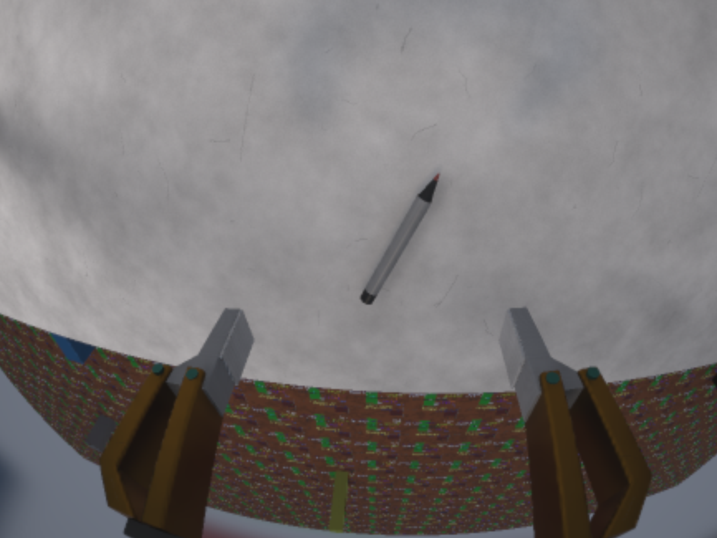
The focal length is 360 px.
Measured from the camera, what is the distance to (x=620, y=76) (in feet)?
0.475

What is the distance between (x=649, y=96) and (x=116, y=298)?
1.514 feet

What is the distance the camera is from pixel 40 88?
17.7 centimetres

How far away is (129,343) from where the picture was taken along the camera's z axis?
1.095 ft

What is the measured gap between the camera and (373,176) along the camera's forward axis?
20.2 cm

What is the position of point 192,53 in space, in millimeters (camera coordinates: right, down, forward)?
(-100, -123, 166)

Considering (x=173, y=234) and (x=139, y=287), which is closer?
(x=173, y=234)

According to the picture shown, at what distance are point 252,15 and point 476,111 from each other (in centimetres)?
13.5

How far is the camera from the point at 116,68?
0.560ft

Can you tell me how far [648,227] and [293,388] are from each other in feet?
5.375

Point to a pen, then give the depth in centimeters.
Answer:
(399, 242), 21.5 centimeters

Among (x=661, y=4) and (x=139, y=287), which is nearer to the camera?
(x=661, y=4)

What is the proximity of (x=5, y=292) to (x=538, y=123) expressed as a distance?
2.136ft

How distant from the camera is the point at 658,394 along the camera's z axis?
5.097 ft

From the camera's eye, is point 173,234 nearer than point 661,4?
No

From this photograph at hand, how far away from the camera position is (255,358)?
1.025ft

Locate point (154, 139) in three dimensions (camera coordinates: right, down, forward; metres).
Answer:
(-0.137, -0.083, 0.199)

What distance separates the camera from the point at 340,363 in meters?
0.303
